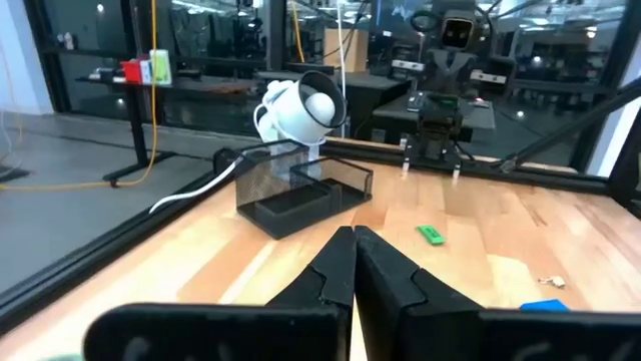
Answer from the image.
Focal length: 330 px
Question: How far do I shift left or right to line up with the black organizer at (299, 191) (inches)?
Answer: left by 1.9 in

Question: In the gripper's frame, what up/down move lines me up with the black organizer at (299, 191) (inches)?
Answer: down by 5.3 in

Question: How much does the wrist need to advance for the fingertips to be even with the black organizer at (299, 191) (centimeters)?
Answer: 39.1 cm

